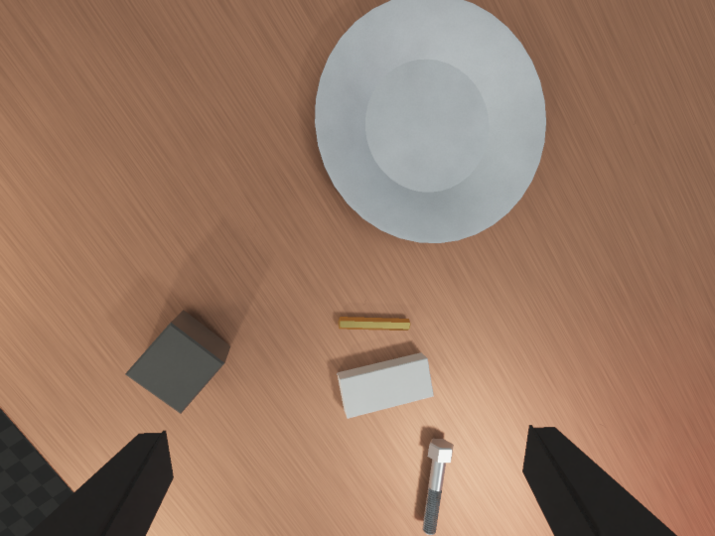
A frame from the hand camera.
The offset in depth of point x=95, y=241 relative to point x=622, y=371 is -7.6 cm.
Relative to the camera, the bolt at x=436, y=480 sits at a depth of 31.0 cm.
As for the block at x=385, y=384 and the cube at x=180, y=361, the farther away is the block.
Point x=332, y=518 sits 31.2 cm from the camera.
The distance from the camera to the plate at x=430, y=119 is 29.2 cm.
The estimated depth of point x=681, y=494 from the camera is 36.5 cm.
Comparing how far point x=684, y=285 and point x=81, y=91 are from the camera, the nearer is point x=81, y=91.
